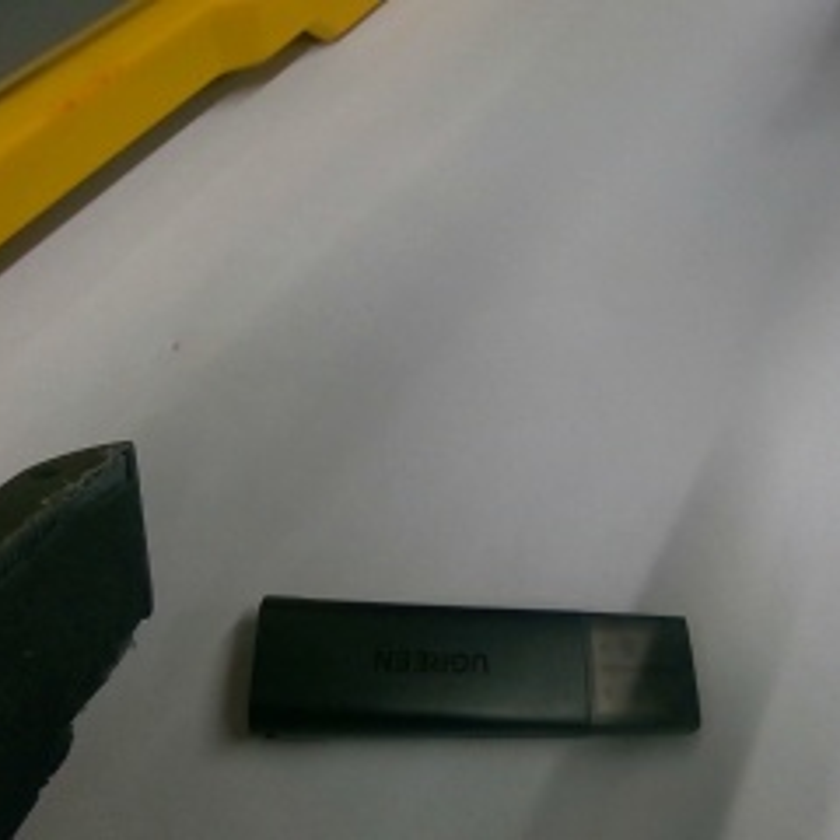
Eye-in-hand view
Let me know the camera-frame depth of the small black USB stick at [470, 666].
104 mm

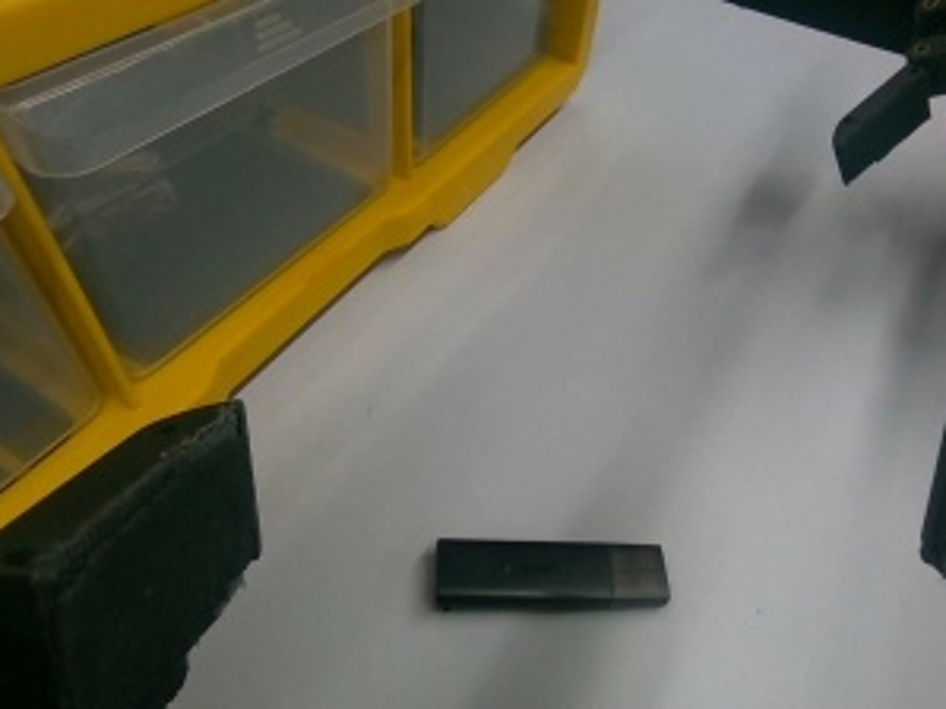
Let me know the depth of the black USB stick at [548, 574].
178 mm

